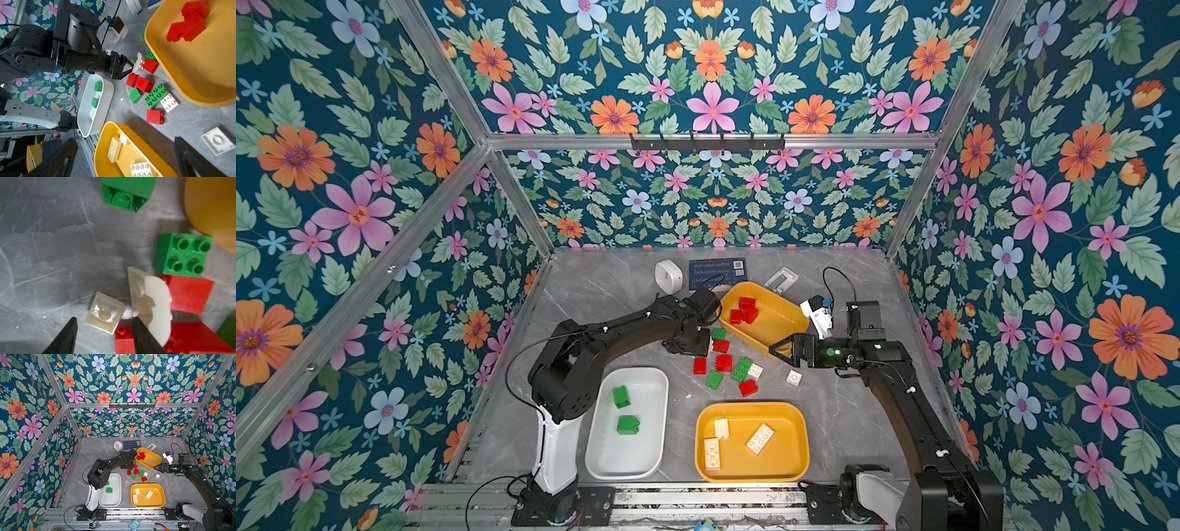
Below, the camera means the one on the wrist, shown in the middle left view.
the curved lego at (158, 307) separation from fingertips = 5 centimetres.
